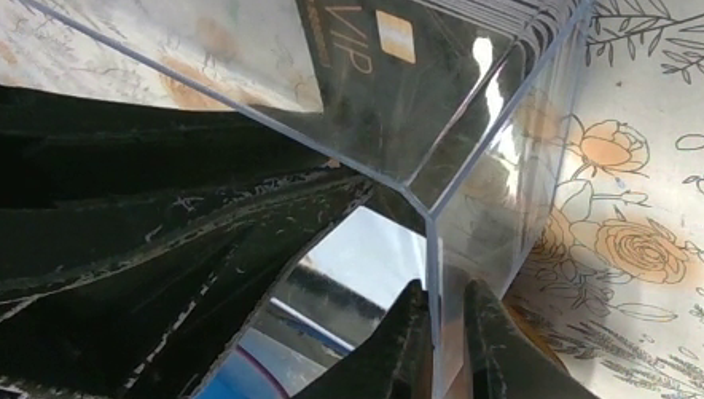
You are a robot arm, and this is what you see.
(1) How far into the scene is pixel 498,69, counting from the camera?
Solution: Approximately 12.6 centimetres.
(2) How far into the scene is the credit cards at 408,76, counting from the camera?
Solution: Approximately 14.4 centimetres.
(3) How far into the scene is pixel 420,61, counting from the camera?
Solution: Approximately 13.9 centimetres.
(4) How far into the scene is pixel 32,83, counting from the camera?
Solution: Approximately 42.2 centimetres.
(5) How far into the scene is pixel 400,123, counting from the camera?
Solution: Approximately 15.4 centimetres.
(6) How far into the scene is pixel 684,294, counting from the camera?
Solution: Approximately 18.4 centimetres.
